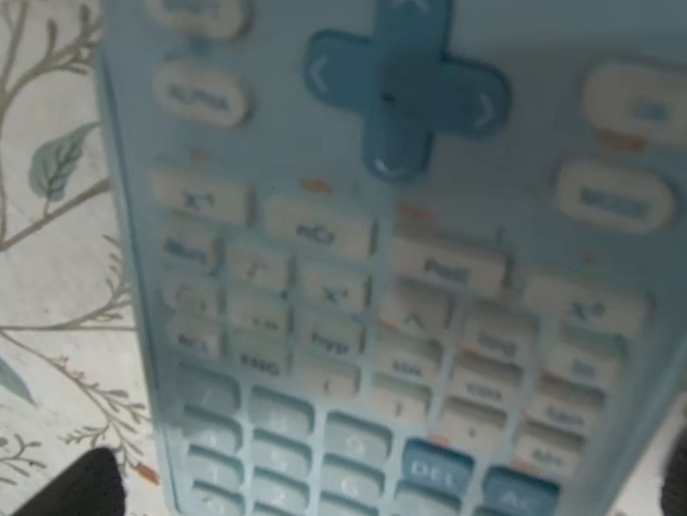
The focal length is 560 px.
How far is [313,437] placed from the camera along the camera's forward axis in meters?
0.10

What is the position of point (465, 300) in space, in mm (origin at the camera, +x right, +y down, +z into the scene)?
(15, 5, 69)

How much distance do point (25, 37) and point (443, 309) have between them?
0.249 feet

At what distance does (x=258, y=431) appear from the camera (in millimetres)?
101

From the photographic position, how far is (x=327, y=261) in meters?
0.07

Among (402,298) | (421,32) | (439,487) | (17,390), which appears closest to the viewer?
(421,32)

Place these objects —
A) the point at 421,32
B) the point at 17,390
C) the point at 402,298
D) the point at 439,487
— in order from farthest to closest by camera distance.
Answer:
the point at 17,390 → the point at 439,487 → the point at 402,298 → the point at 421,32

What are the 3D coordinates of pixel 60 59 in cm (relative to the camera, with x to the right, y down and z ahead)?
(-4.4, -3.0, 9.0)

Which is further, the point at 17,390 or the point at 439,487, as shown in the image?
the point at 17,390

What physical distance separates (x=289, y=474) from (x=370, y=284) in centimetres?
4.6

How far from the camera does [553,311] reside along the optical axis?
6.6 cm

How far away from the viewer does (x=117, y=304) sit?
123 millimetres

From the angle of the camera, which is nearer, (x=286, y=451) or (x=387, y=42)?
(x=387, y=42)

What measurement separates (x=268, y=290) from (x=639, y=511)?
8.3 cm

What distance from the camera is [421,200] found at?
0.06 meters

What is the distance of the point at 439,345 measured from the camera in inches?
2.95

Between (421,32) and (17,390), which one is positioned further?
(17,390)

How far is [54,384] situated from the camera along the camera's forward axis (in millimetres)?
151

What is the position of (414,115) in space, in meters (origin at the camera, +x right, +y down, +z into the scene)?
(0.008, -0.014, 0.057)

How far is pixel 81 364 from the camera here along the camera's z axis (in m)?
0.14

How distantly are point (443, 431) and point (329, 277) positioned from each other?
29 millimetres

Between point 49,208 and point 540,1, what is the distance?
0.10m

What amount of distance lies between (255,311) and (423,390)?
0.085ft
